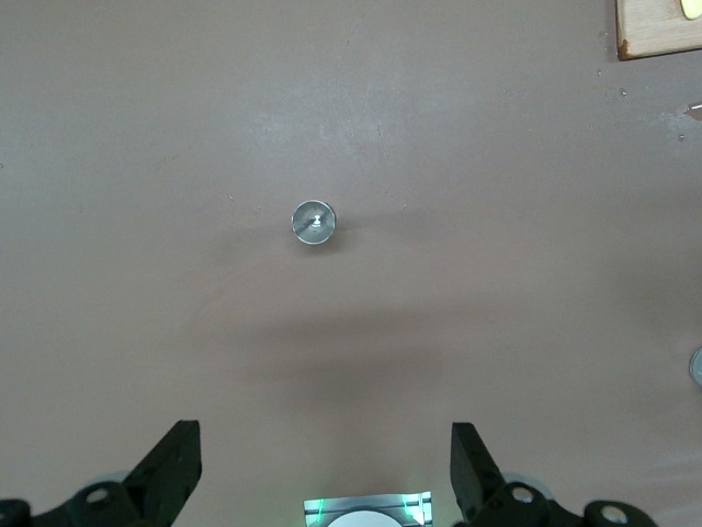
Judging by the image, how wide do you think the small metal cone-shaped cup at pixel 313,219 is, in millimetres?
47 mm.
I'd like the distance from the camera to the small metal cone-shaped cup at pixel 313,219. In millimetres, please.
466 mm.
